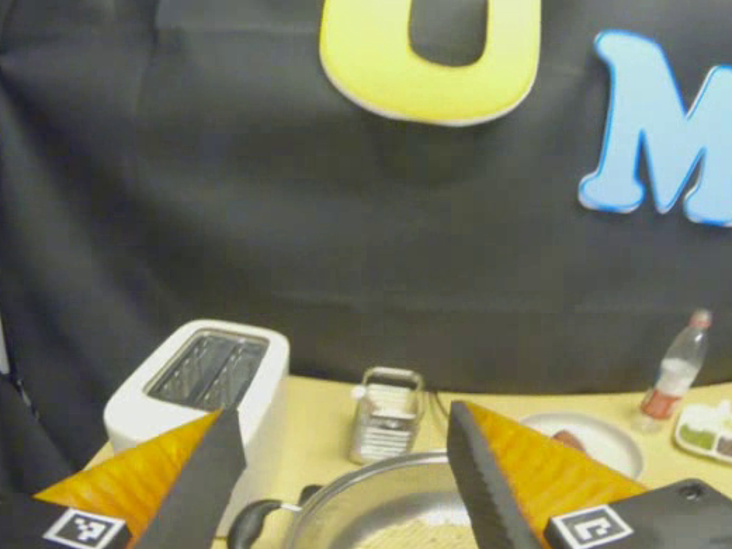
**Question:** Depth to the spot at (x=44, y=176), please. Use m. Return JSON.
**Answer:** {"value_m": 0.581}

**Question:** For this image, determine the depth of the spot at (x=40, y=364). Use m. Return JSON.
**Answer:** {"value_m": 0.711}

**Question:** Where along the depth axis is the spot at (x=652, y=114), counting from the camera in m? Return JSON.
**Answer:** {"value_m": 0.559}

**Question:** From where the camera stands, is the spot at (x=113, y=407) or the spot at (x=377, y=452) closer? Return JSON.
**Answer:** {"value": "spot at (x=113, y=407)"}

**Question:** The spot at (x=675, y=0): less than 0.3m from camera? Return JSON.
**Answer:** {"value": false}

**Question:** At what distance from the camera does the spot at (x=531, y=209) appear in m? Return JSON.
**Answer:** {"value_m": 0.620}

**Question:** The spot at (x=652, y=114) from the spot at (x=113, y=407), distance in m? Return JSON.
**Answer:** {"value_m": 0.812}

